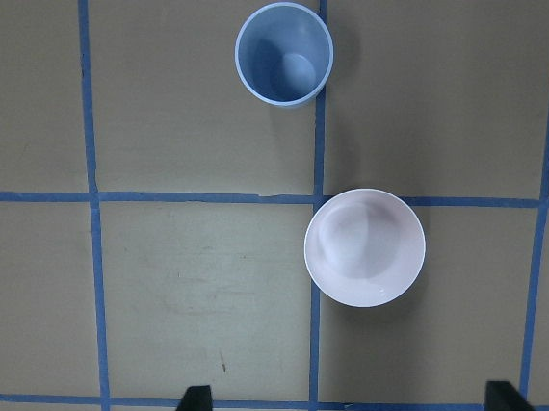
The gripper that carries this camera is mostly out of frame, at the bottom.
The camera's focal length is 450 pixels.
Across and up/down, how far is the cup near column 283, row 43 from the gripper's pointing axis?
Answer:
left by 0.040m; up by 0.206m
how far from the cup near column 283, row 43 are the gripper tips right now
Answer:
around 0.358m
